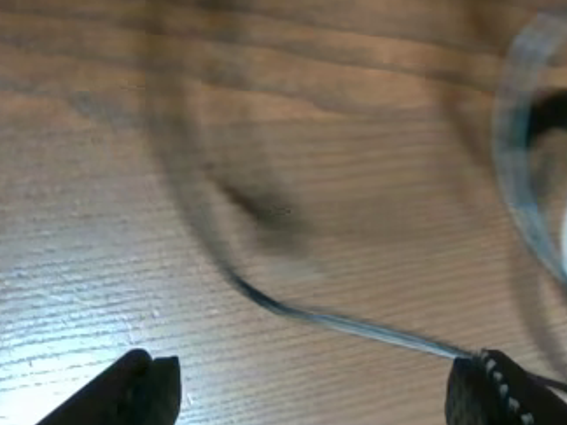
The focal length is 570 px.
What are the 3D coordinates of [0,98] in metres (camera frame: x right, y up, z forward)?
(-0.095, 0.038, 0.194)

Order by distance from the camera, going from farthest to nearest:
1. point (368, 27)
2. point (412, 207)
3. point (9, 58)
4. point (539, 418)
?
point (412, 207), point (368, 27), point (9, 58), point (539, 418)

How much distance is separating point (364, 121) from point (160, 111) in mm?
87

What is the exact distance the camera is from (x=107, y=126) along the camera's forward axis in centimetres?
20.8

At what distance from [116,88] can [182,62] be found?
0.086 feet

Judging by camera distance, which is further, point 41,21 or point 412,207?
point 412,207

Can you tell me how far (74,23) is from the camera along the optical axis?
0.650 ft

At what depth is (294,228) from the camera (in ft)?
0.791

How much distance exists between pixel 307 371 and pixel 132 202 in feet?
0.352

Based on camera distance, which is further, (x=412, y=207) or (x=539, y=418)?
(x=412, y=207)

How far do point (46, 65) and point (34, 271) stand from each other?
7.3cm

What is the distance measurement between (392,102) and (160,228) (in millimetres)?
113

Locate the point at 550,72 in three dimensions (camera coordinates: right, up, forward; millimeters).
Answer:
(136, 71, 278)

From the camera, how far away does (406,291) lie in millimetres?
267

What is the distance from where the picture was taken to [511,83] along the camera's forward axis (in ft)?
0.886

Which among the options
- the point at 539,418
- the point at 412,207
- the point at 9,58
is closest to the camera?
the point at 539,418

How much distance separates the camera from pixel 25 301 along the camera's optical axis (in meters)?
0.208

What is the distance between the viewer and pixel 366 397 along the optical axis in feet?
0.882

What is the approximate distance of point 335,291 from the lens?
0.253 m

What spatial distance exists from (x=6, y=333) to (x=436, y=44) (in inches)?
8.25

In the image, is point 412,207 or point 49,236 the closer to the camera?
point 49,236

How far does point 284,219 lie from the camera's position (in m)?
0.239

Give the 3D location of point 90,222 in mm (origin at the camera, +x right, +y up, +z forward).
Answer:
(-70, -4, 211)
